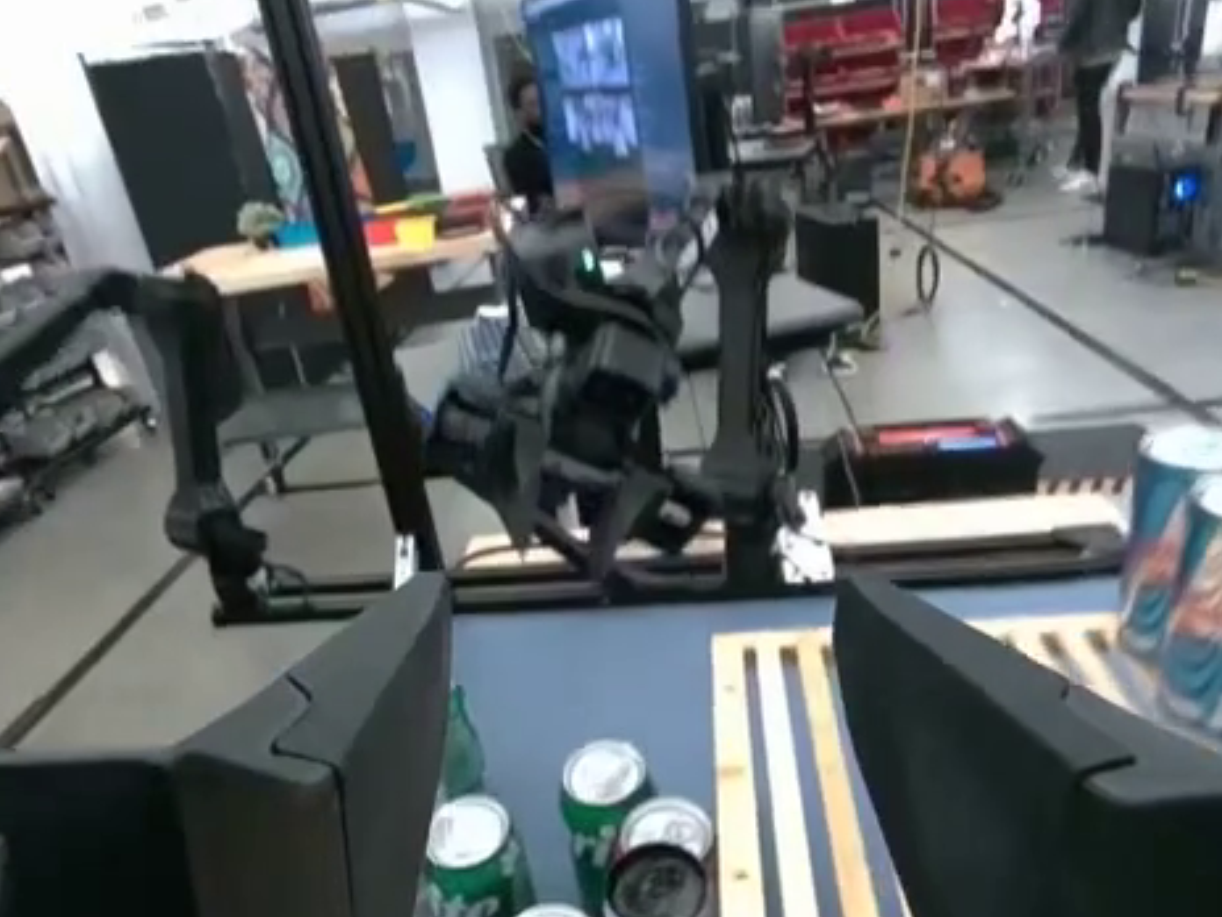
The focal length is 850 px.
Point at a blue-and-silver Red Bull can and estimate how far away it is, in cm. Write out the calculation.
Location: (1186, 451)
Opposite edges: (1121, 602), (1209, 427)
Size in the image = √((1209 - 1121)² + (602 - 427)²) = 196 px
True size ≈ 11.1 cm
Depth = focal length × true size / size in the image = 850 × 11.1 / 196 = 48.1 cm
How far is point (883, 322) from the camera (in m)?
4.095
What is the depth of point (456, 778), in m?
0.658
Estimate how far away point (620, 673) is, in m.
0.829
